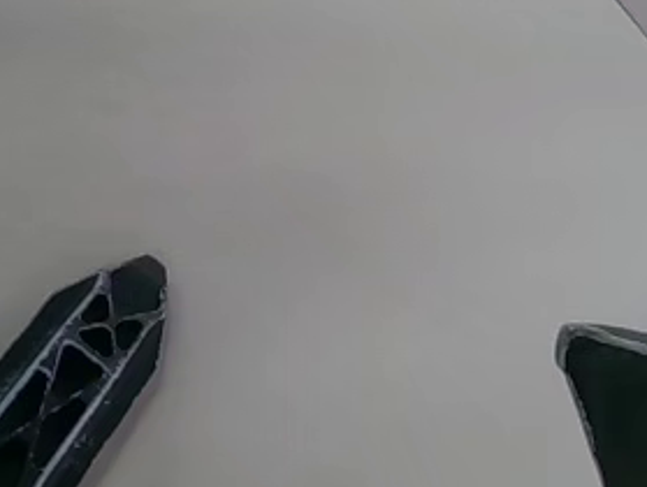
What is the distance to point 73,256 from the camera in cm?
19.9

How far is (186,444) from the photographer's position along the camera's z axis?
7.21 inches

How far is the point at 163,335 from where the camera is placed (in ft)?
0.64

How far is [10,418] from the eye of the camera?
0.519ft

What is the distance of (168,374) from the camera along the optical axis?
191mm

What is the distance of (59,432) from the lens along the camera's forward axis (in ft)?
0.53

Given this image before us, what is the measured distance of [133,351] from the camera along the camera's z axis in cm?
17.9
